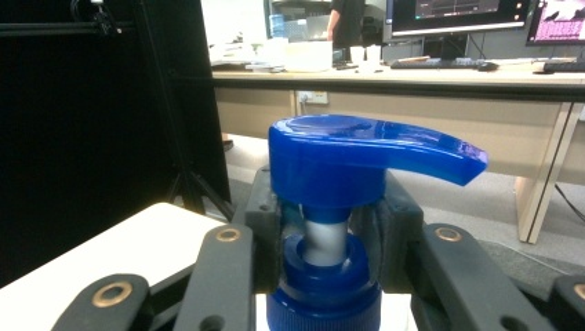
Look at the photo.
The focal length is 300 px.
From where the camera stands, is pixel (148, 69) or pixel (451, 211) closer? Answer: pixel (148, 69)
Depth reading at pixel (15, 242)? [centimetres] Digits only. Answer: 110
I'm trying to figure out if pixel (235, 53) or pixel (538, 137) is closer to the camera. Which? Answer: pixel (538, 137)
